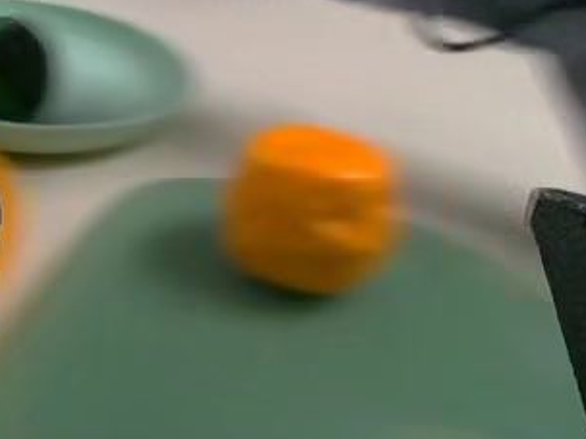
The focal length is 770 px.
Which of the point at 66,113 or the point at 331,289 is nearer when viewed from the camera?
the point at 331,289

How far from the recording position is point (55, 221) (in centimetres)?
31.5

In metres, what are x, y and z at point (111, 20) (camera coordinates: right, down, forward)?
(-0.123, -0.135, 0.500)

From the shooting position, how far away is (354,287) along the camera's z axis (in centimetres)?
32.5

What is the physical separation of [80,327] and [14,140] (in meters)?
0.118

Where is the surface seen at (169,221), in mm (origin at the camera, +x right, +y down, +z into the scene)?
(-55, 1, 335)

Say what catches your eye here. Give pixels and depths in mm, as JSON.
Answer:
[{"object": "lumpy orange-yellow citrus", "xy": [308, 207], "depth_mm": 285}]

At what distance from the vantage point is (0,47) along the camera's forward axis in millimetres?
354

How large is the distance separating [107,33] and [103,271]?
255 millimetres

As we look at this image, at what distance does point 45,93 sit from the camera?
37.4 centimetres

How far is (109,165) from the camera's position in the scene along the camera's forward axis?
368 millimetres

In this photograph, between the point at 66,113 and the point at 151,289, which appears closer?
the point at 151,289

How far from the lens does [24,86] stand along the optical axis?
0.361 metres

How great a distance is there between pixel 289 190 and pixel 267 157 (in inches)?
0.61

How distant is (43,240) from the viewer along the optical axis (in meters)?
0.300

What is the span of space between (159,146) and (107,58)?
116 millimetres

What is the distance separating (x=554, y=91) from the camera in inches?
25.82
